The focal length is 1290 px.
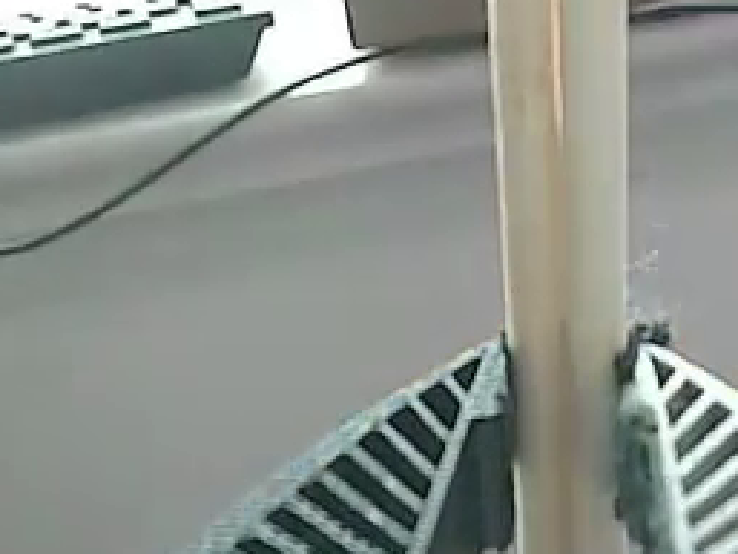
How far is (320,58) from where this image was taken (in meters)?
0.40

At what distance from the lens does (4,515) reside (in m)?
0.47

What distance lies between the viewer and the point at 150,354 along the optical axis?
1.493 feet

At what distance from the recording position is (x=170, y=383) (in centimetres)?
45.9

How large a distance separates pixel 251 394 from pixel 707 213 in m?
0.17

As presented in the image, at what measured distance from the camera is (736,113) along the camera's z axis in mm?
439

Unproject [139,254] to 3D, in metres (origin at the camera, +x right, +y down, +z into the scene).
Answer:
(-0.074, -0.008, 0.441)

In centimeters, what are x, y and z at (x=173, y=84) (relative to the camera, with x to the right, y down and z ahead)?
(-5.8, -5.8, 39.9)

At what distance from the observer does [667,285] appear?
0.46m

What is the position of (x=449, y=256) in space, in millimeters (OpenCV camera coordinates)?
(28, -7, 452)

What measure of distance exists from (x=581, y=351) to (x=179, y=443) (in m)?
0.34

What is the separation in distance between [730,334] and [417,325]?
118mm

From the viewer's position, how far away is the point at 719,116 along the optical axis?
43.9cm

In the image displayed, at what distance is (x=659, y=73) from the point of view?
0.41m

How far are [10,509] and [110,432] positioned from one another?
0.140ft

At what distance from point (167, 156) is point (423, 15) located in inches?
3.40

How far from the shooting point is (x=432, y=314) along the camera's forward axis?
0.46m
